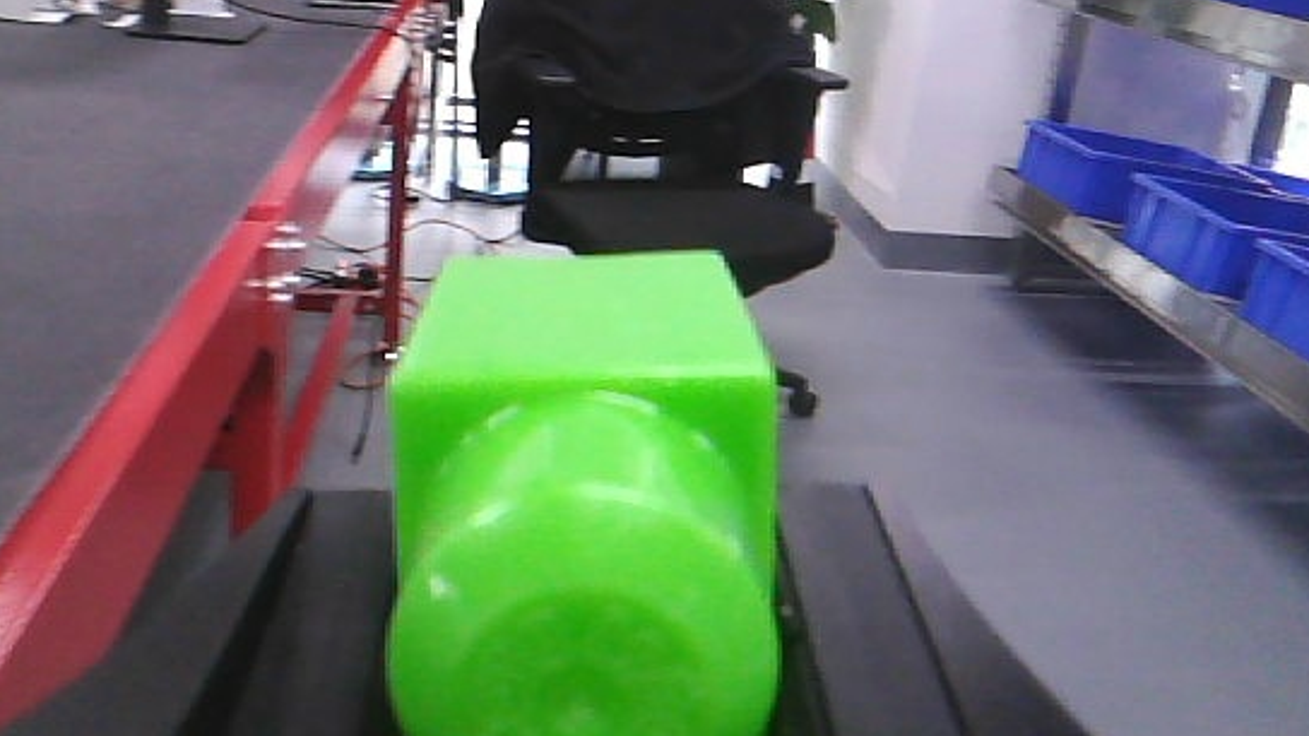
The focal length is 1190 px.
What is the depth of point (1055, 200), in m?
2.70
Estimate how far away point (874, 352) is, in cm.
267.7
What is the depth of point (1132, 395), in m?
2.57
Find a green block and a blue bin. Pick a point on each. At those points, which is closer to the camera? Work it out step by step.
Green block: at (581, 662), depth ~ 8.1 cm
Blue bin: at (1197, 229), depth ~ 226.6 cm
Compare the depths: 8.1 < 226.6
Closer to the camera: green block
